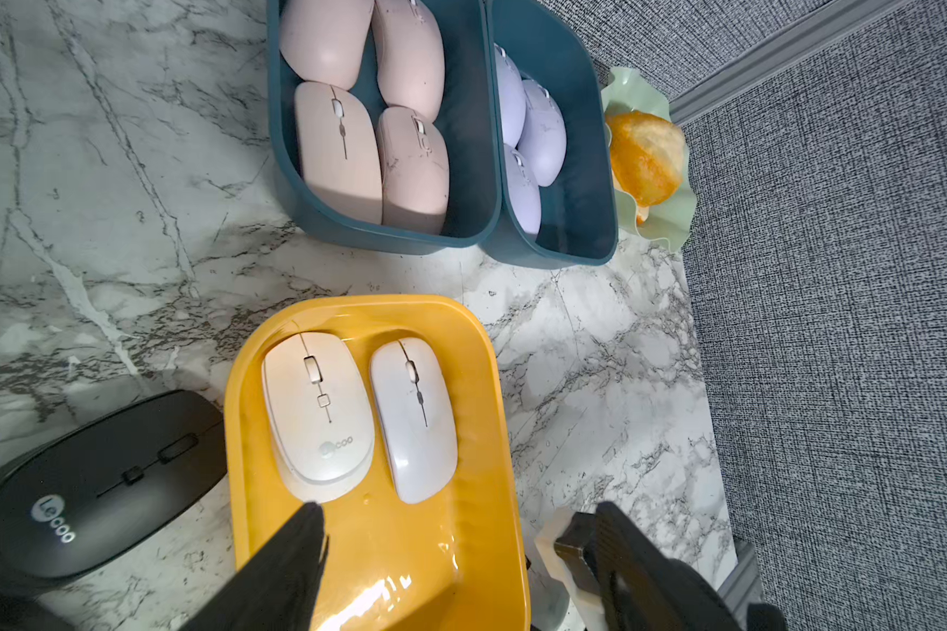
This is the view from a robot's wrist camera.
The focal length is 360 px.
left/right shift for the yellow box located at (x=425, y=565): left 2 centimeters
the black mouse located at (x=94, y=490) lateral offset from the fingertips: left 15 centimeters
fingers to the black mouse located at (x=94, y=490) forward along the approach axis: 4 centimeters
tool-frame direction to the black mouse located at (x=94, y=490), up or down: down
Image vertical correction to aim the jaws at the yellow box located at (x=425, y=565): down
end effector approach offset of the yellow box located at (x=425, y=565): 10 centimeters
